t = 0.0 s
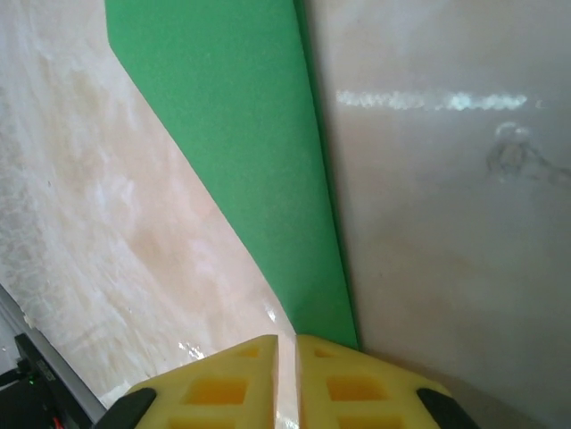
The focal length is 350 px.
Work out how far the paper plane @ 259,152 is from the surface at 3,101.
220 millimeters
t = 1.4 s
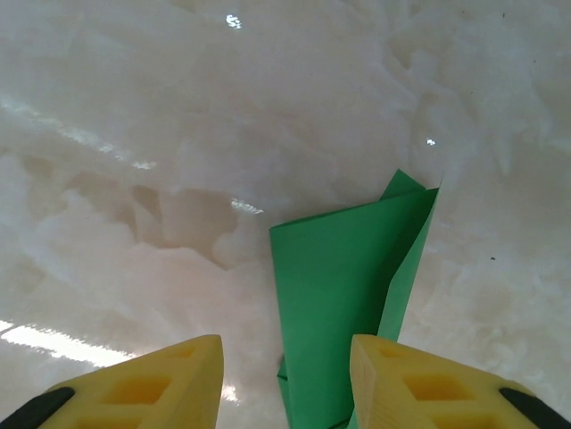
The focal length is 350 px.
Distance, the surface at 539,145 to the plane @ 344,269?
111 millimeters
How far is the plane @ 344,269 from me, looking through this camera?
150 millimeters
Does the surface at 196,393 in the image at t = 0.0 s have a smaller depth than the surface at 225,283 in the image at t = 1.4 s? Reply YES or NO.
YES
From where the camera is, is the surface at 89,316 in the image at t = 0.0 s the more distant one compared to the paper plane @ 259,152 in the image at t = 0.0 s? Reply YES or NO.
YES
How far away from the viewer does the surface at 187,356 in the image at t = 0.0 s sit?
146 millimeters
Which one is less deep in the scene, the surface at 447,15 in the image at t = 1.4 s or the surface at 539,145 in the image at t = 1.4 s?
the surface at 447,15 in the image at t = 1.4 s
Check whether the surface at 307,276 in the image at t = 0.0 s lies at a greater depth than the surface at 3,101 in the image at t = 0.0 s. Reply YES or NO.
NO
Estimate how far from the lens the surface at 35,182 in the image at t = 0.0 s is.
217 millimeters
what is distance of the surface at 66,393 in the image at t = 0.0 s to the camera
322 millimeters
